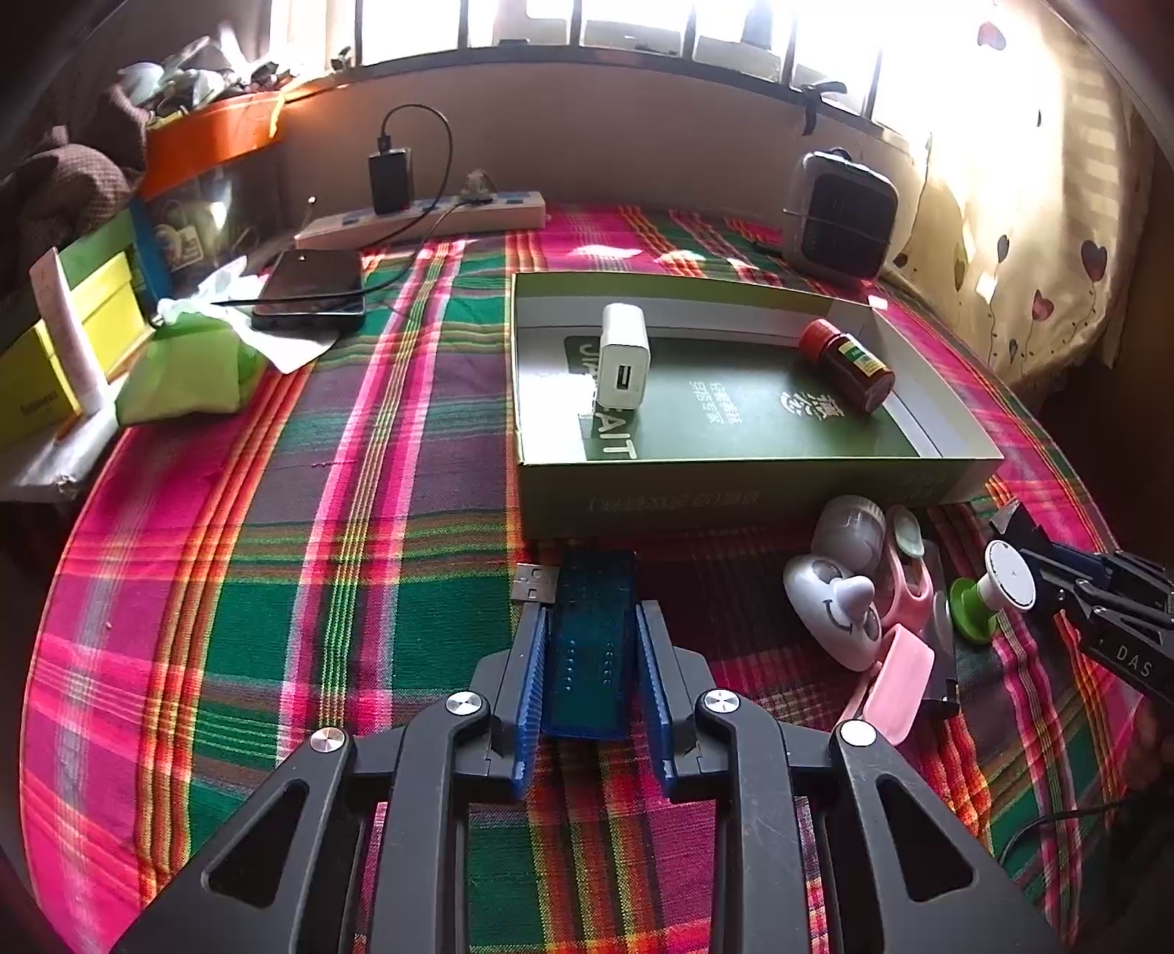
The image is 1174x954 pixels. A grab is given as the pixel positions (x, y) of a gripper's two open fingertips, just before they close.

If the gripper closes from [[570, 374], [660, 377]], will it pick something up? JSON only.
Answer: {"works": true}

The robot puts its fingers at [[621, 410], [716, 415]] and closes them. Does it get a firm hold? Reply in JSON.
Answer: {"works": false, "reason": "finger_hits_object"}

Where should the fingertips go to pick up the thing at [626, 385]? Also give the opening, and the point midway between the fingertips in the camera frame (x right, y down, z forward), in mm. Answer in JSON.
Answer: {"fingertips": [[573, 371], [659, 378]], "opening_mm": 41, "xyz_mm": [14, -59, 207]}

